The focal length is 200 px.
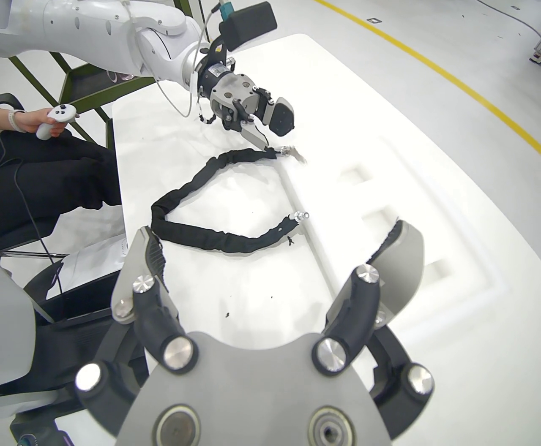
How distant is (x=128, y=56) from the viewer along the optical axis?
12.16 inches

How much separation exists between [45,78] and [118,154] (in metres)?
2.657

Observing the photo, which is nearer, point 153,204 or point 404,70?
point 153,204

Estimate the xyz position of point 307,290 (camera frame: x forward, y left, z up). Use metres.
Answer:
(0.294, -0.069, -0.108)

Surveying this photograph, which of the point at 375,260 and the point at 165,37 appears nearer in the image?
the point at 375,260

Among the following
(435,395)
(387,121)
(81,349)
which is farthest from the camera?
(81,349)

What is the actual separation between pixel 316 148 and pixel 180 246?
313 millimetres

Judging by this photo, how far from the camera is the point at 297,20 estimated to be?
2042 millimetres

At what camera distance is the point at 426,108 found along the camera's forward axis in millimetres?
1263

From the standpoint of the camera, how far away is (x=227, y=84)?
11.95 inches

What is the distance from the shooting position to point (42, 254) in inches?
26.94

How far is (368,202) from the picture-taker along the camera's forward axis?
305 millimetres

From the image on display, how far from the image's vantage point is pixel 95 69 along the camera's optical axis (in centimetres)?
100.9

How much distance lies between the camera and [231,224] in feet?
1.148

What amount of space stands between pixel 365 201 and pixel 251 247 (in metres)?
0.192

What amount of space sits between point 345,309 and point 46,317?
2.582ft

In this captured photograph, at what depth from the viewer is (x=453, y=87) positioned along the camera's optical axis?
133.6 centimetres

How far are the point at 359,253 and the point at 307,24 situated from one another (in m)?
2.712

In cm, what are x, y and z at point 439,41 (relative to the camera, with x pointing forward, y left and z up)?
(162.8, -168.8, 164.4)

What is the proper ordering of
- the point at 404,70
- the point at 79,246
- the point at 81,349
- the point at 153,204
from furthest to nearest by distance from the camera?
1. the point at 404,70
2. the point at 79,246
3. the point at 81,349
4. the point at 153,204

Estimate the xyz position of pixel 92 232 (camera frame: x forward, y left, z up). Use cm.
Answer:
(103.9, 87.2, -8.0)
